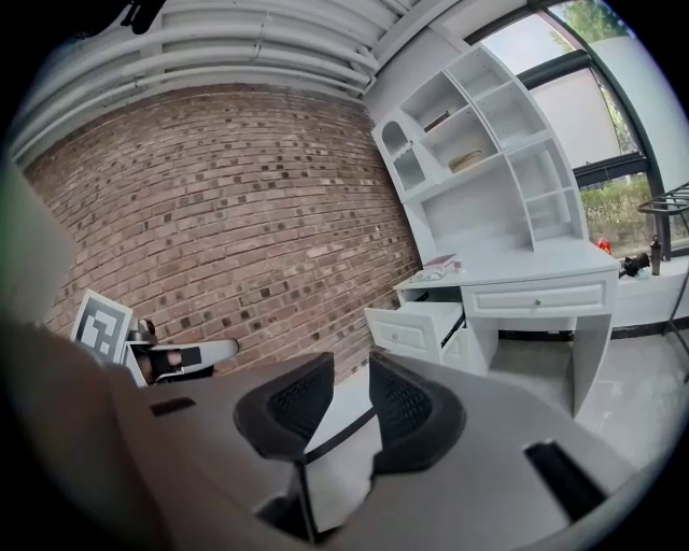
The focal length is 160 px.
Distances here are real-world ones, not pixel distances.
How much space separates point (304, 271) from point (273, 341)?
36.8 centimetres

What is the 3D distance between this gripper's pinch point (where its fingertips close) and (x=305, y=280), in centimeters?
72.8

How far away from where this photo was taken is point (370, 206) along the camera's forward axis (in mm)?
1104

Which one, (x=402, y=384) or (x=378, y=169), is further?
(x=378, y=169)

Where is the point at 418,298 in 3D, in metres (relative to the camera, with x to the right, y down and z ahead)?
(0.474, 0.169, 1.042)

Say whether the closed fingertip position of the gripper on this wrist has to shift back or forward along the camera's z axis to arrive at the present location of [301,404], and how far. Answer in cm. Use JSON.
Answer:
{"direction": "back", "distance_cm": 3.3}

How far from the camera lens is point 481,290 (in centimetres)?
54.5

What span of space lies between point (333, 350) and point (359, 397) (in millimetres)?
297

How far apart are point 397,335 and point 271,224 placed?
2.566 feet

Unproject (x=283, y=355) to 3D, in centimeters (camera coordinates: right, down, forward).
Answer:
(-30.8, 39.4, 70.3)

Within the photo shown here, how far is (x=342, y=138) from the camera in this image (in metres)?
1.056

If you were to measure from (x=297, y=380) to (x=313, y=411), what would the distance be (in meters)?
0.035

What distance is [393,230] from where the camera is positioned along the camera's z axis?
120.1 cm

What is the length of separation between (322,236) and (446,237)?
0.976 metres

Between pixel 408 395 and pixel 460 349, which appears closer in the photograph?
pixel 408 395

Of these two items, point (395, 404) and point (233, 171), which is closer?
point (395, 404)

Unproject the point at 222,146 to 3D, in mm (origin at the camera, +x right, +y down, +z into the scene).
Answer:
(-674, -681, 609)

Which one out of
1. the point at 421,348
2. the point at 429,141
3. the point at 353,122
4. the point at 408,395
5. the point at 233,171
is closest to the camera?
the point at 408,395

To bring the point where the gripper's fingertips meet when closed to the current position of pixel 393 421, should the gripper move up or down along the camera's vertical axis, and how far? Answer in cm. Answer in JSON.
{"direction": "down", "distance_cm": 3.3}

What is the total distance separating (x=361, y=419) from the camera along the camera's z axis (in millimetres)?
636

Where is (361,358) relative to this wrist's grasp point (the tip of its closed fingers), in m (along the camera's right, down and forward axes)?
(0.088, 0.468, 0.820)

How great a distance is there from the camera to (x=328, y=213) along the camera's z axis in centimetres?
91.7

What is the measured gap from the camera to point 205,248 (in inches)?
22.44

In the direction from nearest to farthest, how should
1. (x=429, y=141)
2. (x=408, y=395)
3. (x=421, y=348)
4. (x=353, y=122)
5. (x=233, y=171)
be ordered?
(x=408, y=395) < (x=421, y=348) < (x=233, y=171) < (x=429, y=141) < (x=353, y=122)

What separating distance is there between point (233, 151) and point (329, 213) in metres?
0.657

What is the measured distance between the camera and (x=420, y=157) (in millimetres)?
855

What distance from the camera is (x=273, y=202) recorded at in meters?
0.752
